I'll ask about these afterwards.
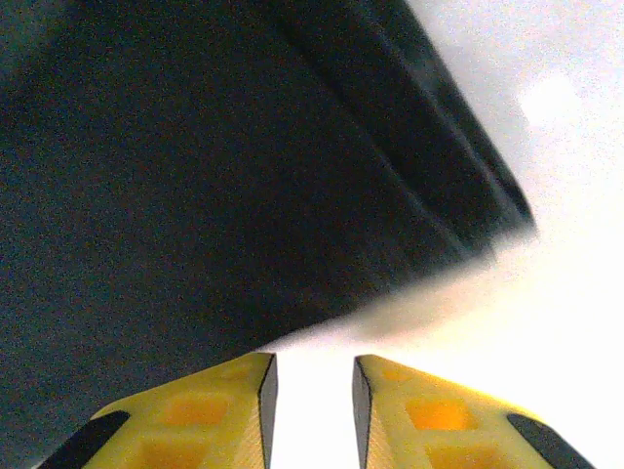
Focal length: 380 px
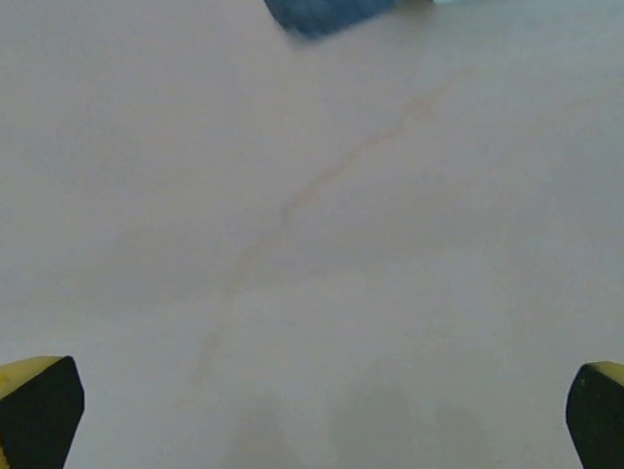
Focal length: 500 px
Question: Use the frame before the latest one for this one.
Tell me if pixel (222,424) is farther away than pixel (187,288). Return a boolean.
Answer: false

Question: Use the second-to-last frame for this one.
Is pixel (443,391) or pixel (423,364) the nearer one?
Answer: pixel (443,391)

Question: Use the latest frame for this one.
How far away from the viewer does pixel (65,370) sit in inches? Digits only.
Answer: 3.6

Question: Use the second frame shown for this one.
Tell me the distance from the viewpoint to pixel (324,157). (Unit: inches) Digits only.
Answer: 8.7

